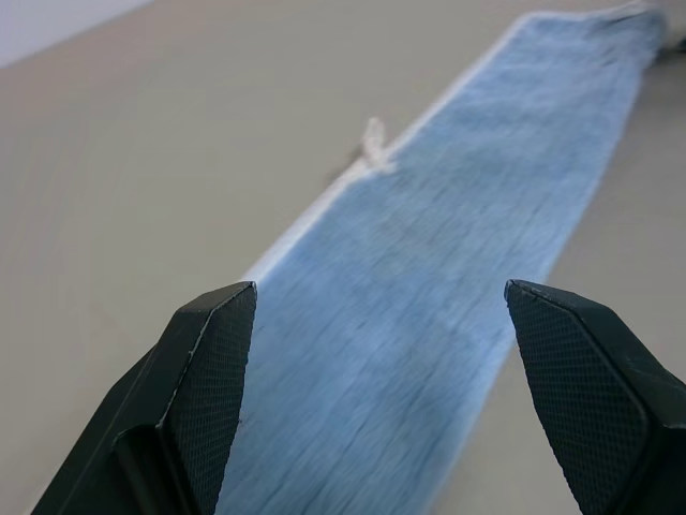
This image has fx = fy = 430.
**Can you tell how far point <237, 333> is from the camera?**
roughly 3.5 inches

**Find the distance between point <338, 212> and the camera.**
roughly 8.1 inches

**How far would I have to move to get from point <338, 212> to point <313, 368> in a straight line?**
roughly 3.3 inches

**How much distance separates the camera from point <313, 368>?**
roughly 5.9 inches

